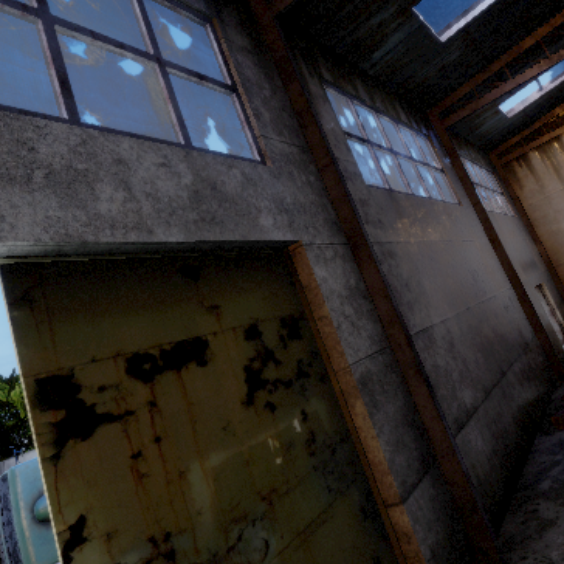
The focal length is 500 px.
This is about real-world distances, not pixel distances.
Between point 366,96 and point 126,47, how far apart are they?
19.6 ft

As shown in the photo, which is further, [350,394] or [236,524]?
[350,394]

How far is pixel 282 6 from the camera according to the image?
6.47 metres

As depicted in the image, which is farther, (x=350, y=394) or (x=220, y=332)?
(x=350, y=394)

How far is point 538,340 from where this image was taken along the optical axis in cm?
1213

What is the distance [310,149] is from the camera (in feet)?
20.9

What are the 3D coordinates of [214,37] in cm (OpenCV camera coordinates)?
(-80, -294, 574)

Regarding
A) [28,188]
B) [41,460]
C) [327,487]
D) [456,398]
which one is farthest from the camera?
[456,398]

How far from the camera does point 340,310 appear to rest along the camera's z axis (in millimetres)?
5382

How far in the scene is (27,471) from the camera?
613 inches

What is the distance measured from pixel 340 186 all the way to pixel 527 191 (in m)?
16.2

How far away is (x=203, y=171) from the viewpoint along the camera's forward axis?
452cm

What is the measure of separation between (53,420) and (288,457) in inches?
76.0

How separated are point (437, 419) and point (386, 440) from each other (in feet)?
3.04

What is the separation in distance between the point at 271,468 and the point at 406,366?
233 cm

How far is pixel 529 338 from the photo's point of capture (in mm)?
11475

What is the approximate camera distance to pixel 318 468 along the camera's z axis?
14.9 feet

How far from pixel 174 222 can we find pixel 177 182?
1.36 feet

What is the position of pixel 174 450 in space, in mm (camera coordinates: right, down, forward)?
(-667, 1058, 3567)

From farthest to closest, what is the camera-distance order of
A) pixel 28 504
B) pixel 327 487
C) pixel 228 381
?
pixel 28 504, pixel 327 487, pixel 228 381

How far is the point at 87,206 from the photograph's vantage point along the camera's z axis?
11.4 ft

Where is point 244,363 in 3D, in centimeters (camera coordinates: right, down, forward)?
(-28, 64, 433)

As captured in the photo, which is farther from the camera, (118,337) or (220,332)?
(220,332)
